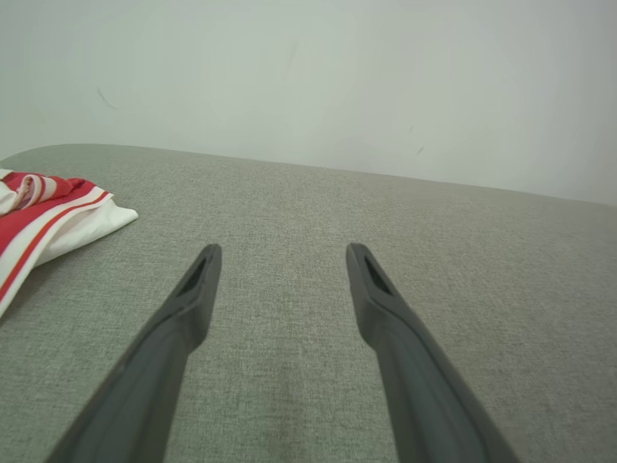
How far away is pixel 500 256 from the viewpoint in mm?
297

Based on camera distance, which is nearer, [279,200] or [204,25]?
[279,200]

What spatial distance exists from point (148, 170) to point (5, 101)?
41.1cm

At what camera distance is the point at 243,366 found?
6.72 inches

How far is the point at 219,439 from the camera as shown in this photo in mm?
144

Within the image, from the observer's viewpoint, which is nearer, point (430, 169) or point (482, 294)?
point (482, 294)

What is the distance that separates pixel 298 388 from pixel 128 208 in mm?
204

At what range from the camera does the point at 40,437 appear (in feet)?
0.416

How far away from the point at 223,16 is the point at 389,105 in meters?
0.308

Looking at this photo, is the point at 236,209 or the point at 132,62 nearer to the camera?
the point at 236,209

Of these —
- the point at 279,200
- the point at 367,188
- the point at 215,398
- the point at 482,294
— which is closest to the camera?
the point at 215,398

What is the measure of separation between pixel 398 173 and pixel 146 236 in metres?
0.513

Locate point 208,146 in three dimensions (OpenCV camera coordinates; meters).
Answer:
(-0.184, -0.156, 0.558)

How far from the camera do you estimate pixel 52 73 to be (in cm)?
46.1

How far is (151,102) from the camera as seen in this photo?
50.7 centimetres

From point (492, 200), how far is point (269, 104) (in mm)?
370

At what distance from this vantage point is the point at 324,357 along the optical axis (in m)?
0.184

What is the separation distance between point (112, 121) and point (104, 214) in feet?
1.262

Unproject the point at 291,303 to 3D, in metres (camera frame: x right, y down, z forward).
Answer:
(-0.012, 0.047, 0.207)

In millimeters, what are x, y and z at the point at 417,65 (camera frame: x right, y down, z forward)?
(181, -277, 531)

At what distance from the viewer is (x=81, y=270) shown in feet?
0.644

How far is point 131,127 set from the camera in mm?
524

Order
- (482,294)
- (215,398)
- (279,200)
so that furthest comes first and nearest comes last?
1. (279,200)
2. (482,294)
3. (215,398)
